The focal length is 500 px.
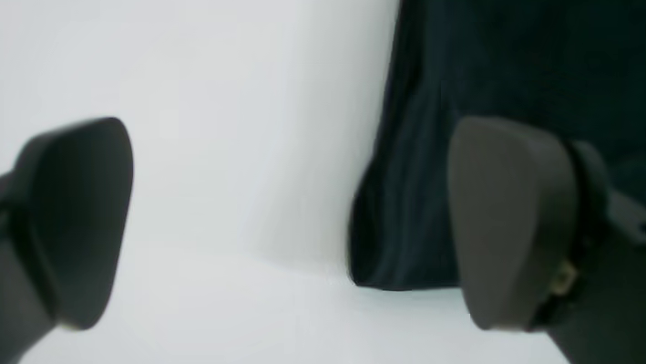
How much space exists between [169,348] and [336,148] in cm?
11.6

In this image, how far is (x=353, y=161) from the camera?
0.231m

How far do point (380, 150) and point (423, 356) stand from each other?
101mm

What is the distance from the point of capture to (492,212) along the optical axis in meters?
0.087

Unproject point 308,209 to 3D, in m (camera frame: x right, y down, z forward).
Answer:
(-0.007, 0.013, 0.227)

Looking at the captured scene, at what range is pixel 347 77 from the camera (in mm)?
232

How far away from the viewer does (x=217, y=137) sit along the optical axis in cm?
22.1

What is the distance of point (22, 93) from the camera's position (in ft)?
0.678

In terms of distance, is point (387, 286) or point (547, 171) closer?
point (547, 171)

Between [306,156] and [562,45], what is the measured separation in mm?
144

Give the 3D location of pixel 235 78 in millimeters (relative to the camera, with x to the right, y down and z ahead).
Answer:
(-40, -47, 223)

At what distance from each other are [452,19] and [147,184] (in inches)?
6.41

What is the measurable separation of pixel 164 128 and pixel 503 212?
17.0 centimetres

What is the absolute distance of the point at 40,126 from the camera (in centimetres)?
20.8

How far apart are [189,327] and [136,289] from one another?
0.094ft

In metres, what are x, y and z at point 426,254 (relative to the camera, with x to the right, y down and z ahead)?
(0.048, 0.033, 0.232)

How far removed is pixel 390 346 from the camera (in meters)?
0.235

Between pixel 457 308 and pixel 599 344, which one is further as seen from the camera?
pixel 457 308

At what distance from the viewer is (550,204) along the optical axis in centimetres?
7.4

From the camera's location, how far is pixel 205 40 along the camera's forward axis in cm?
22.1

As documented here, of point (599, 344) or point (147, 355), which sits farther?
point (147, 355)
